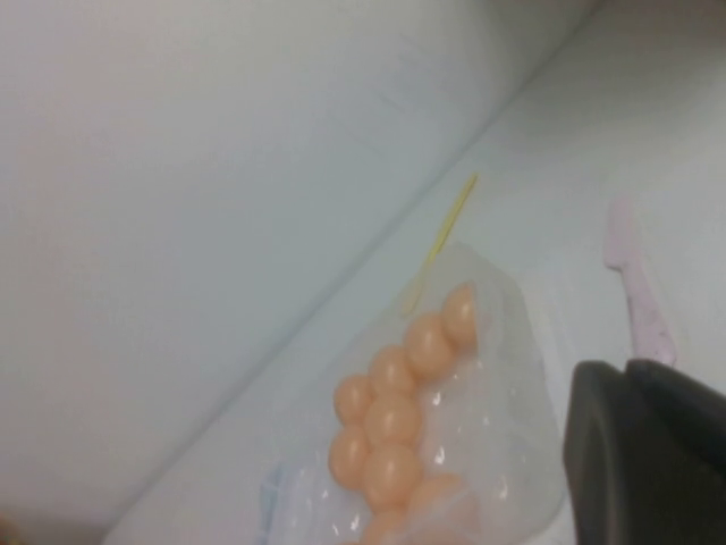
For the point at (340, 187) versus the point at (492, 258), the deeper object is the point at (340, 187).
The estimated distance from the point at (28, 470) to the point at (340, 187) is 53.0 cm.
Measured from the camera, the farther of the point at (551, 97) and the point at (28, 470) is the point at (28, 470).
The point at (118, 78) lies at roughly 64.5 cm from the camera.
Between the point at (440, 97) and the point at (715, 186), the more distant from the lens is the point at (440, 97).
The point at (492, 258) lies at a distance from the point at (551, 97) of about 19.1 cm.
Straight-line distance, the point at (715, 186) to the point at (118, 78): 51.2 cm.
